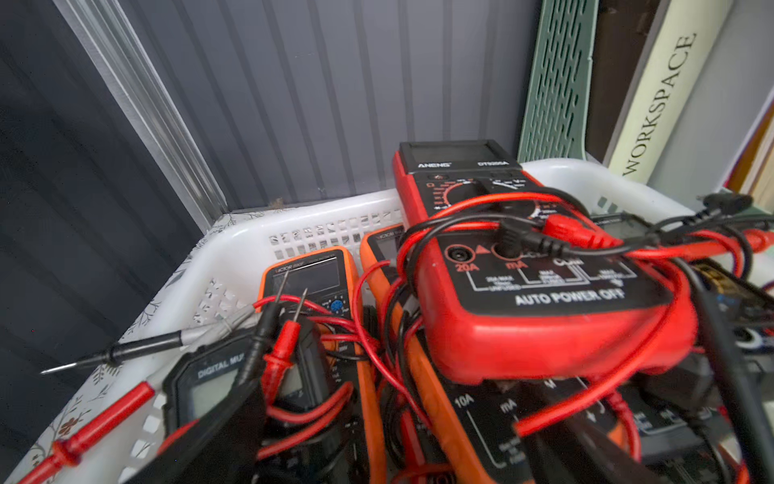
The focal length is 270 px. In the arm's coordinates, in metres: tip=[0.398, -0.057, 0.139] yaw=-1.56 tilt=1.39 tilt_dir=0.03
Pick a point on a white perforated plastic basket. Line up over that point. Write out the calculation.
White perforated plastic basket: pixel (219, 281)
Spot straight below the gripper: (403, 459)
Error right in the image: about -0.136 m
Error up in the image: about 0.105 m
Image right, in the arm's axes = (cos(yaw), sin(yaw)) = (cos(-1.56), sin(-1.56)) = (0.011, -1.000)
Image up, in the arm's axes = (-sin(yaw), cos(yaw)) = (1.000, 0.011)
Move = error right * image right + error up * image up = -0.136 * (0.011, -1.000) + 0.105 * (1.000, 0.011) = (0.104, 0.137) m
Goal = tip + move = (0.398, -0.057) + (0.104, 0.137) = (0.502, 0.080) m
Length of the move = sqrt(0.104^2 + 0.137^2) = 0.172 m
Lined up already (within 0.02 m)? 0.172 >= 0.02, so no
